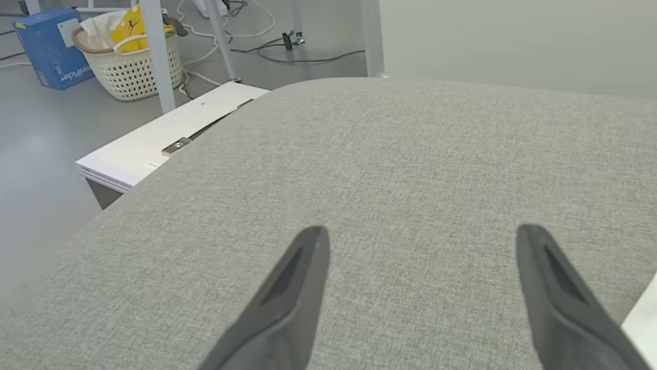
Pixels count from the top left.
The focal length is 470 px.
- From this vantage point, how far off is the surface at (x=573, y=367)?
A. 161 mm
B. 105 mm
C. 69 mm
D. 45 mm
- C
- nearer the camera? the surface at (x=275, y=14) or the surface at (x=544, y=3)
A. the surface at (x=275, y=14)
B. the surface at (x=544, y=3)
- B
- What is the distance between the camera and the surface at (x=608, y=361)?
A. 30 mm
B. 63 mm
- B
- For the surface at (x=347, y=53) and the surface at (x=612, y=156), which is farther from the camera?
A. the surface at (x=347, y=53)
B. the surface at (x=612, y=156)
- A
